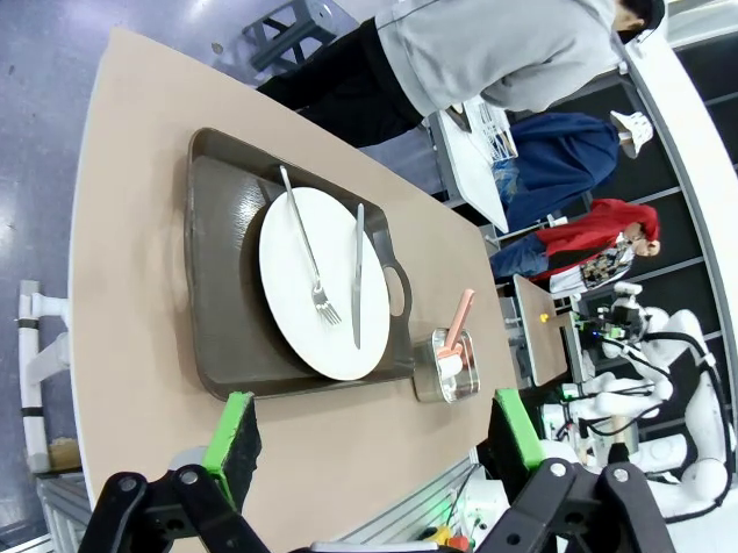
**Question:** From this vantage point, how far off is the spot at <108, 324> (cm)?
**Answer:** 30 cm

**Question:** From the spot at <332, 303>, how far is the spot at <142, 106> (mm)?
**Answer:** 333 mm

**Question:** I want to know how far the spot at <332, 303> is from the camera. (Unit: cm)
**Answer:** 54 cm

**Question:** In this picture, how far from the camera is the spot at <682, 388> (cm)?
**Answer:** 379 cm

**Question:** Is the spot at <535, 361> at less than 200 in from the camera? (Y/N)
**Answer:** Y

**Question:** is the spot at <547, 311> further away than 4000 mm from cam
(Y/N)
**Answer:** N

